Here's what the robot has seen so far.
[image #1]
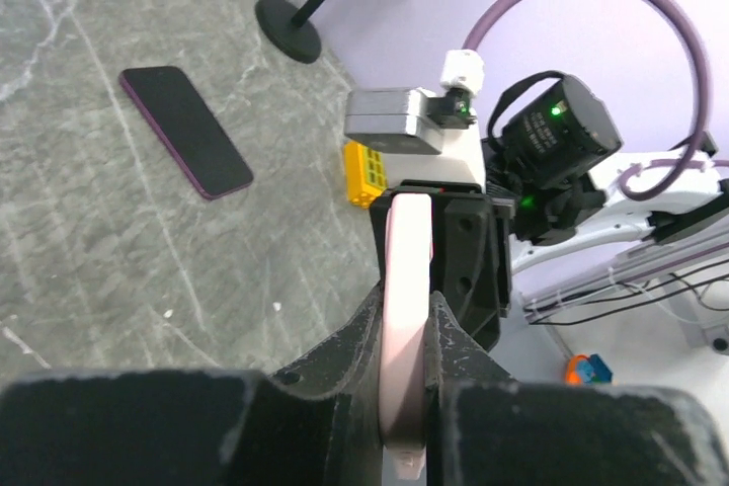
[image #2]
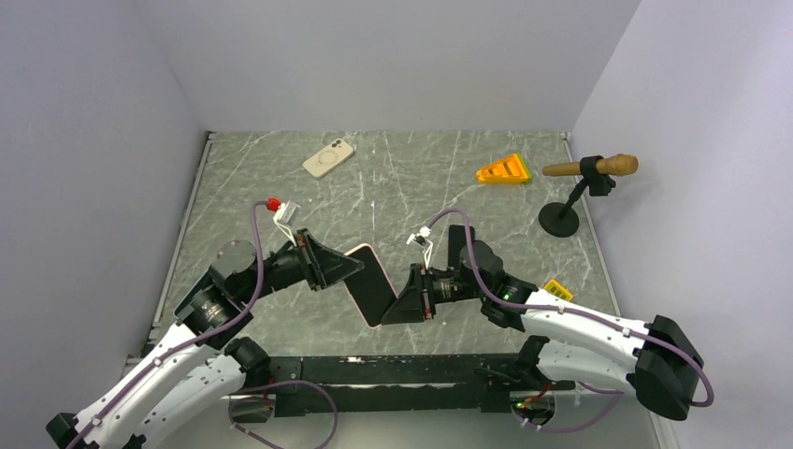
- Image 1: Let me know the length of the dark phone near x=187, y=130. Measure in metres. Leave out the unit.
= 0.150
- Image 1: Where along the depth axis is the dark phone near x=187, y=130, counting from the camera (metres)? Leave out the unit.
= 0.448
